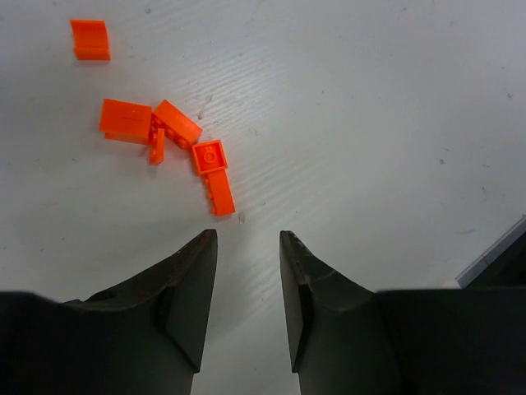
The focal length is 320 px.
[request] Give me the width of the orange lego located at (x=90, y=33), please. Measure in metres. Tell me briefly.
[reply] Edge to edge, the orange lego located at (x=90, y=33) spans 0.016 metres.
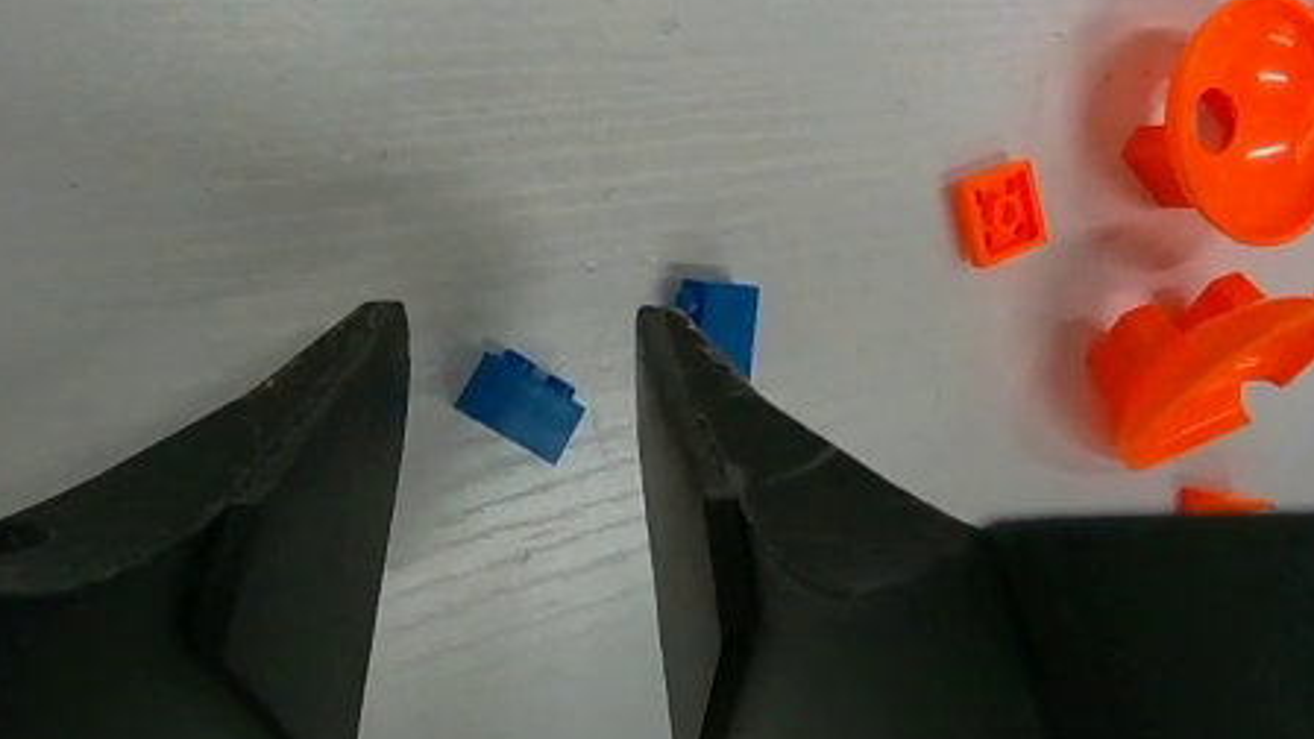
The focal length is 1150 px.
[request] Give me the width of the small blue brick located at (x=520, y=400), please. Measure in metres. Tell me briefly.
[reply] Edge to edge, the small blue brick located at (x=520, y=400) spans 0.011 metres.
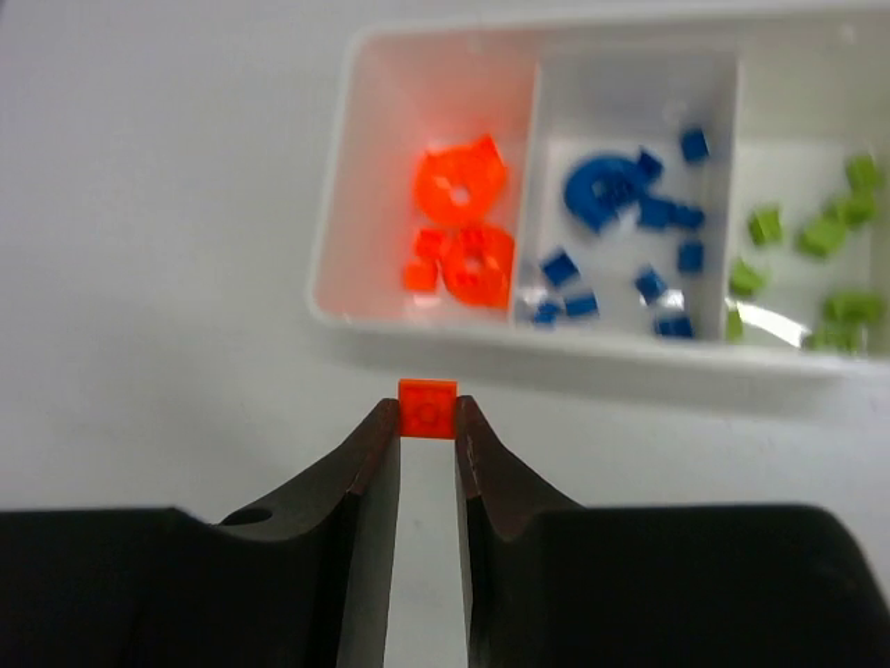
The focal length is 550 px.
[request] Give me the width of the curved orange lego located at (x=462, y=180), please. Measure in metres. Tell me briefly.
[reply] Edge to edge, the curved orange lego located at (x=462, y=180) spans 0.053 metres.
